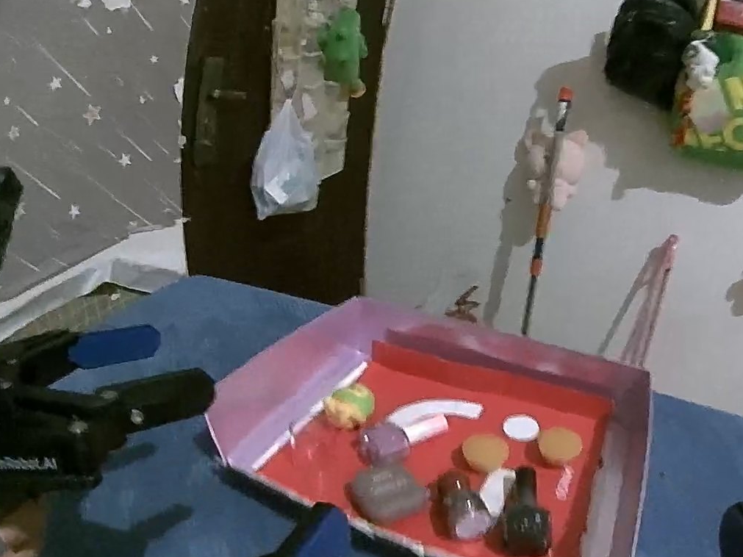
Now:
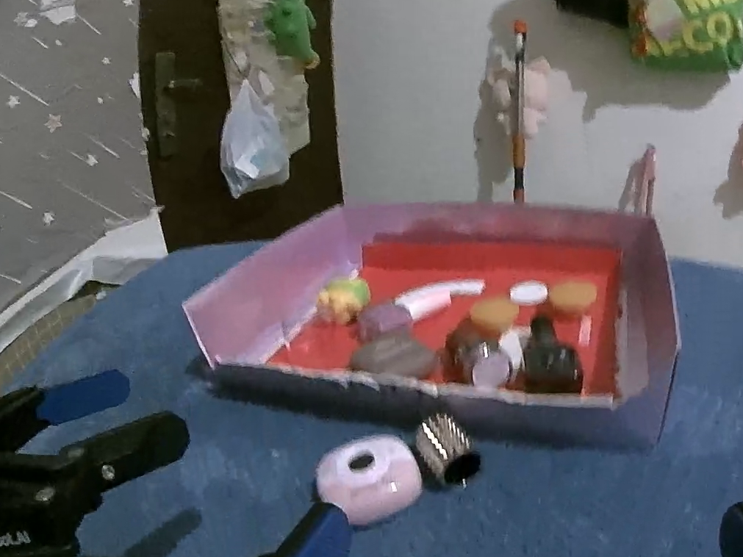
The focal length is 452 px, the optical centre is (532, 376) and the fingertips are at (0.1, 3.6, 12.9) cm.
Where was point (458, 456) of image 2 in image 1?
out of view
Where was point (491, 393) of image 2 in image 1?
out of view
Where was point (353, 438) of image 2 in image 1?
out of view
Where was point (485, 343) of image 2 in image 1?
[471, 500]
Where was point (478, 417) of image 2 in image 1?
out of view
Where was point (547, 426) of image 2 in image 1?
out of view
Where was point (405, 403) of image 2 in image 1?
[395, 549]
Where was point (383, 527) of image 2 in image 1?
out of view
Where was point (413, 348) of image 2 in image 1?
[407, 487]
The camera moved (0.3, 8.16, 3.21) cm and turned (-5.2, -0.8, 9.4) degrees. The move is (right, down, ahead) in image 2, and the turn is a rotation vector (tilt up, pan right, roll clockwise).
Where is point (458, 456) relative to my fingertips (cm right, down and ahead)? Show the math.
In image 1: out of view, so can't triangulate
Depth ≈ 22.1 cm
Right of the camera = (x − centre x) × depth / focal length = (458 − 532) × 22.1 / 452 = -3.6 cm
Down from the camera = (y − centre y) × depth / focal length = (456 − 376) × 22.1 / 452 = 3.9 cm
From the fingertips = (right, down, depth) − fingertips = (-3.6, 3.9, 22.1) − (0.1, 3.6, 12.9) = (-3.7, 0.3, 9.2) cm
Would the fingertips close on that exact spot? no
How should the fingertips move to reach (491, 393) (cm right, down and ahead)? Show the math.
In image 1: out of view, so can't triangulate
Depth ≈ 22.0 cm
Right of the camera = (x − centre x) × depth / focal length = (491 − 532) × 22.0 / 452 = -2.0 cm
Down from the camera = (y − centre y) × depth / focal length = (393 − 376) × 22.0 / 452 = 0.8 cm
From the fingertips = (right, down, depth) − fingertips = (-2.0, 0.8, 22.0) − (0.1, 3.6, 12.9) = (-2.1, -2.8, 9.1) cm
Would the fingertips close on that exact spot? no
